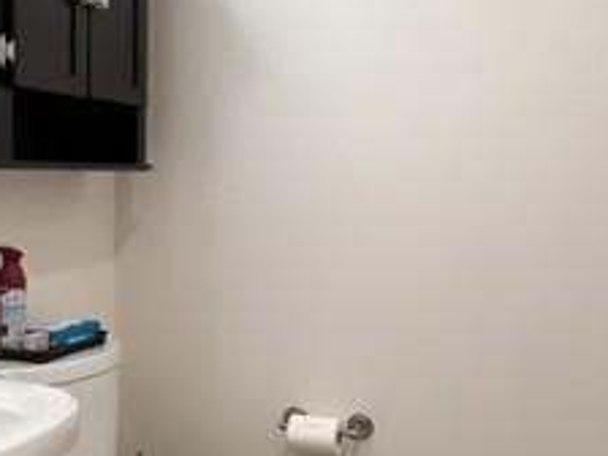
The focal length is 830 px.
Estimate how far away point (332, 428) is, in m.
2.023
